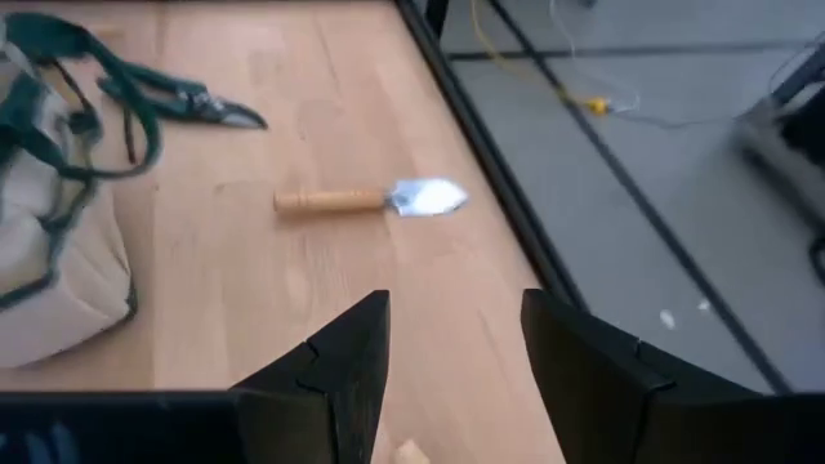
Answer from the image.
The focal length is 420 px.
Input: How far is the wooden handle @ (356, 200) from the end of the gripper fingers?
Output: 27.3 cm
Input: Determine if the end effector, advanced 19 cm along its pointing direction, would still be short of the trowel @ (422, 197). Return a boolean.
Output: true
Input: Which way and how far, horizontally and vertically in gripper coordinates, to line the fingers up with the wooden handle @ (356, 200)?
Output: left 6.3 cm and down 4.4 cm
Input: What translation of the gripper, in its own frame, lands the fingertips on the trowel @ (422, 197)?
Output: left 0.5 cm, down 4.8 cm and forward 28.4 cm
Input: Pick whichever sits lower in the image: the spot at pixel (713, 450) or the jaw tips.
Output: the spot at pixel (713, 450)
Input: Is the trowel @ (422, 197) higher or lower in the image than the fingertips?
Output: higher
